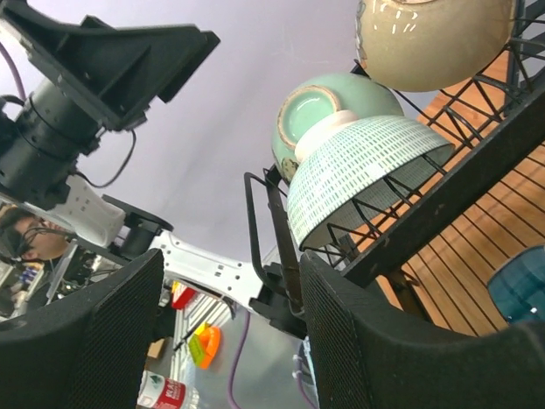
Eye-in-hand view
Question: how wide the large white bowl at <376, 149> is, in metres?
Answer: 0.05m

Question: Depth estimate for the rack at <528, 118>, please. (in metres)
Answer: 0.17m

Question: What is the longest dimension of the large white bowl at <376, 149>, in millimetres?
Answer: 94mm

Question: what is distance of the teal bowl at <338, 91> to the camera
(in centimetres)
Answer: 29cm

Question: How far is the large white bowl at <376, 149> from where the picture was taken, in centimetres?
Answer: 20cm

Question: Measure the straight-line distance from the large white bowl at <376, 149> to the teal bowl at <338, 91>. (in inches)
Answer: 4in

